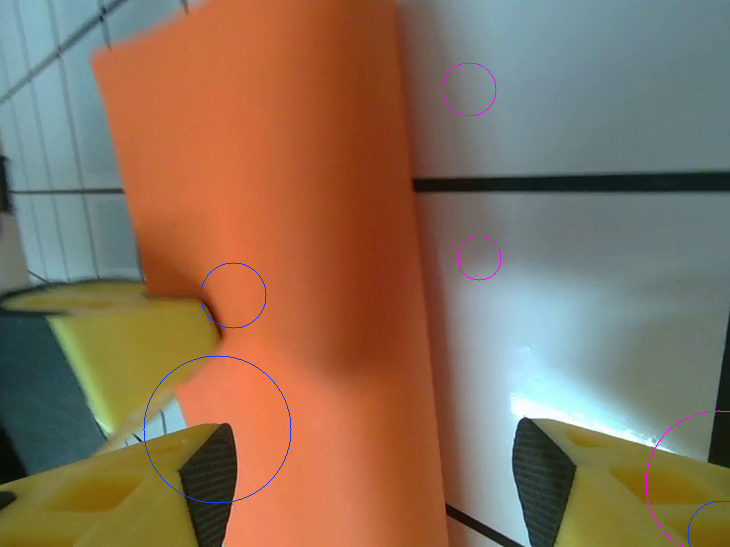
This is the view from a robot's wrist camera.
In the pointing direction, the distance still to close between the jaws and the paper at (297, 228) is 3.9 cm.
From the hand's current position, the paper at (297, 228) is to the left.
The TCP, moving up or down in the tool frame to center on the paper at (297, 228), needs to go 3.3 cm up.
